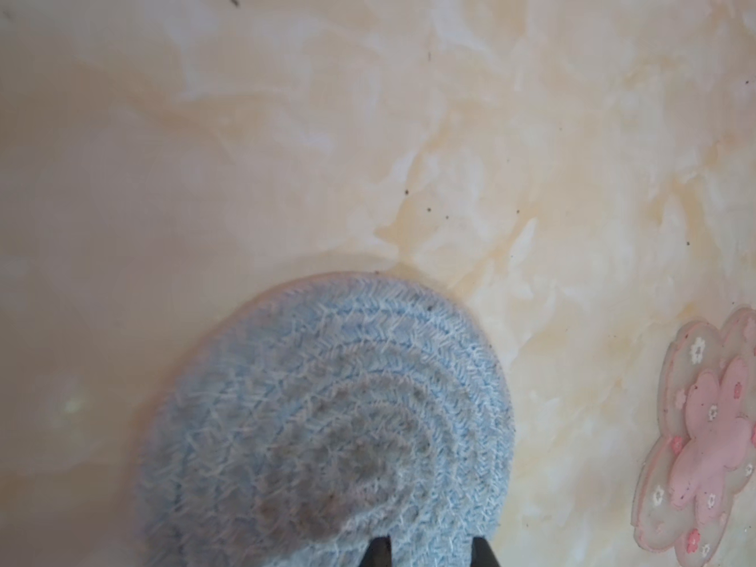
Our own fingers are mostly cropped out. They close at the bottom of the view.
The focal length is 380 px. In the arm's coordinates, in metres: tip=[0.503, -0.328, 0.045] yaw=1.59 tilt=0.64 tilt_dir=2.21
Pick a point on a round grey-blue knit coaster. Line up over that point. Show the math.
Round grey-blue knit coaster: at (332, 427)
Spot straight below the gripper: (379, 505)
Error right in the picture ≈ -0.013 m
Error up in the picture ≈ 0.026 m
Picture right, in the arm's axes = (cos(yaw), sin(yaw)) = (cos(1.59), sin(1.59)) = (-0.019, 1.000)
Picture up, in the arm's axes = (-sin(yaw), cos(yaw)) = (-1.000, -0.019)
Move = error right × picture right + error up × picture up = -0.013 × (-0.019, 1.000) + 0.026 × (-1.000, -0.019) = (-0.026, -0.013) m
New position = tip + move = (0.503, -0.328) + (-0.026, -0.013) = (0.477, -0.341) m
Length of the move = √((-0.026)² + (-0.013)²) = 0.029 m
Lined up before the move (within 0.02 m)? 0.029 ≥ 0.02, so no
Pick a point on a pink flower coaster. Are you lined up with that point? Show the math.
Pink flower coaster: at (698, 467)
Spot straight below the gripper: (379, 505)
Error right in the picture ≈ 0.205 m
Error up in the picture ≈ -0.036 m, after correcting for the viewing angle (in raw pixels, the point is above the landing spot)
Picture right, in the arm's axes = (cos(yaw), sin(yaw)) = (cos(1.59), sin(1.59)) = (-0.019, 1.000)
Picture up, in the arm's axes = (-sin(yaw), cos(yaw)) = (-1.000, -0.019)
Move = error right × picture right + error up × picture up = 0.205 × (-0.019, 1.000) + (-0.036) × (-1.000, -0.019) = (0.032, 0.206) m
New position = tip + move = (0.503, -0.328) + (0.032, 0.206) = (0.535, -0.122) m
Length of the move = √(0.032² + 0.206²) = 0.208 m
Lined up (within 0.02 m)? 0.208 ≥ 0.02, so no
